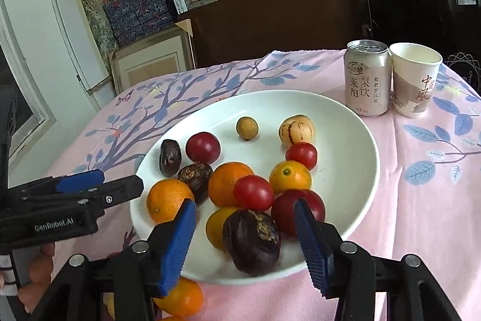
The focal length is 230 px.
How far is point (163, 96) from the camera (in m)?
0.484
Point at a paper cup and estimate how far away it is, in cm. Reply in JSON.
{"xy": [415, 79], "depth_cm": 20.2}
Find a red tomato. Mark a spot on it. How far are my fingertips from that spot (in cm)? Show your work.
Where the fingertips would meet: pixel (247, 208), depth ≈ 12.9 cm
Red tomato: pixel (254, 192), depth ≈ 16.1 cm
Ahead = object depth - fingertip depth = 16.1 - 12.9 = 3.2 cm
Right of the fingertips ≈ 0.5 cm
Down from the fingertips ≈ -0.3 cm
Straight-line distance = √(ahead² + right² + down²) = √(3.2² + 0.5² + (-0.3)²) = 3.3 cm
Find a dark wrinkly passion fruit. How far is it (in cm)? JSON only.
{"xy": [252, 242], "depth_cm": 12.9}
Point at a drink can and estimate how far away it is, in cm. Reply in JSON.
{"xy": [368, 78], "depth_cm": 23.2}
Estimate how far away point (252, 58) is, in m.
1.056
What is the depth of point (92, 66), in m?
1.163
